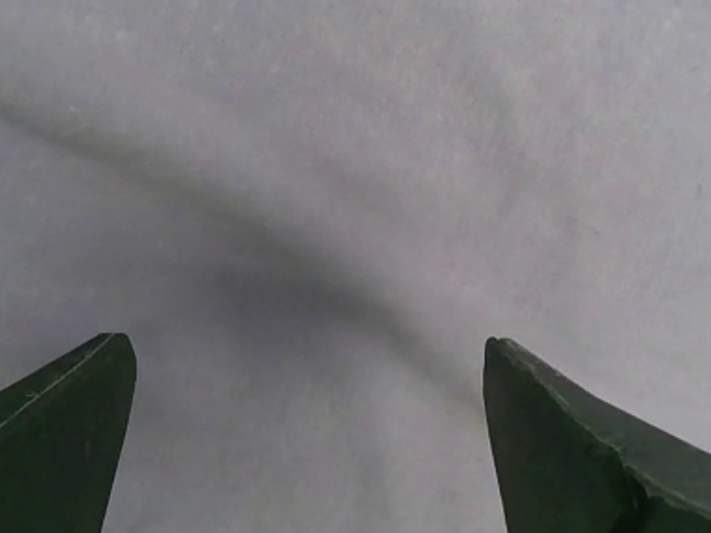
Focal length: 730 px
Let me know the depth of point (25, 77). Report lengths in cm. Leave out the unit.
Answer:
15.5
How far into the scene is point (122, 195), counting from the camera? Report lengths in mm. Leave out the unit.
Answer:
167
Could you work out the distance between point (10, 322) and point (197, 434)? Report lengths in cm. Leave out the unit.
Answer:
5.2
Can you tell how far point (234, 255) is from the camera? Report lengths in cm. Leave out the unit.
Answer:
17.7
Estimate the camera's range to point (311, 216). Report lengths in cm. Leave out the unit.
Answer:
18.0
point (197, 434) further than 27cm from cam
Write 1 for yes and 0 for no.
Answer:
0
